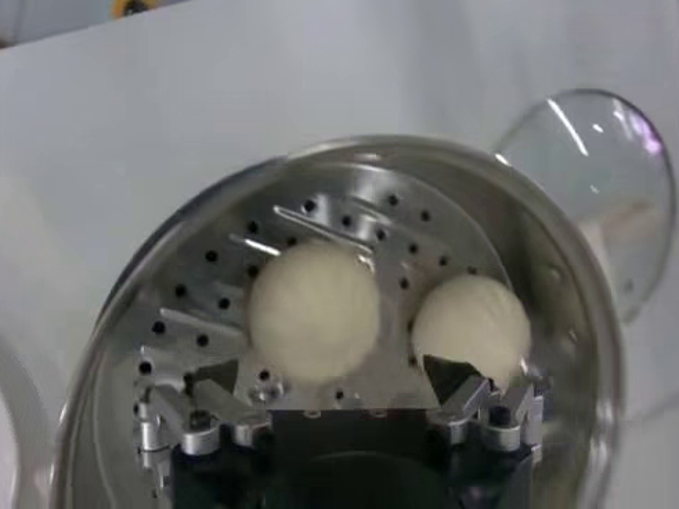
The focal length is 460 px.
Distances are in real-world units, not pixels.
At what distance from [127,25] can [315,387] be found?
1.029ft

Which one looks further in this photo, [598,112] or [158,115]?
[598,112]

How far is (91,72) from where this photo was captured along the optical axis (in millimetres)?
345

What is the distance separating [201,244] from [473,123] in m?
0.342

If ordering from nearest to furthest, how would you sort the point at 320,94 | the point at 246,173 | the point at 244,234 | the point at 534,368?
the point at 246,173 < the point at 244,234 < the point at 534,368 < the point at 320,94

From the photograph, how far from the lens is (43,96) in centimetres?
33.4

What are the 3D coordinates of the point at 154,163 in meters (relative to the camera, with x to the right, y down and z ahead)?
(-0.153, -0.074, 0.367)

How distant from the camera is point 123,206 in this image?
0.361 meters

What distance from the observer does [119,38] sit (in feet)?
1.150

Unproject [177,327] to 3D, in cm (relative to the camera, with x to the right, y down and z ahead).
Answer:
(-8.8, 3.9, 24.1)

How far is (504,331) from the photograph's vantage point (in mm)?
269

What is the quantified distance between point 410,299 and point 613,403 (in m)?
0.131

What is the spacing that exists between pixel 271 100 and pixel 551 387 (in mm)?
314

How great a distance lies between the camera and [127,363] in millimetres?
231

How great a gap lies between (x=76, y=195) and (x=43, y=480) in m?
0.237

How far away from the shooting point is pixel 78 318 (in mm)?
356

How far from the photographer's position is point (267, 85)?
1.302 ft

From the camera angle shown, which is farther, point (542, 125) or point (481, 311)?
point (542, 125)

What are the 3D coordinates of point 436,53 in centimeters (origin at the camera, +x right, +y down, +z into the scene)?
(9.4, -19.7, 45.6)

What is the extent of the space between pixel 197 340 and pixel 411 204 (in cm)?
15.1

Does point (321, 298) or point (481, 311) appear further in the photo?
point (481, 311)

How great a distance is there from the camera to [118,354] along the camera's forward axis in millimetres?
228

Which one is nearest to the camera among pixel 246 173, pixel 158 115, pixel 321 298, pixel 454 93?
pixel 246 173
